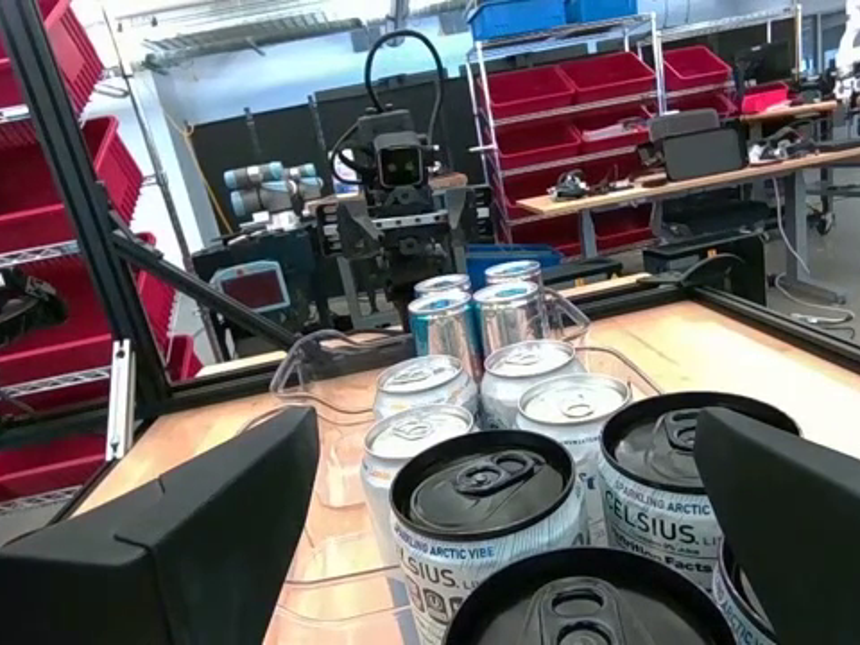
After a 40 cm push forward along its pointing axis, is the end effector still shy of the plain silver-topped can @ 529,361?
no

Looking at this frame, how far are the fingertips from the blue-marked can @ 441,316? Answer in a sentence.
From the fingertips, the distance to the blue-marked can @ 441,316 comes to 35.4 cm.

Where does the plain silver-topped can @ 529,361 sit, left or right, with respect to the gripper? Answer in a sentence.
The side of the gripper that the plain silver-topped can @ 529,361 is on is the right.

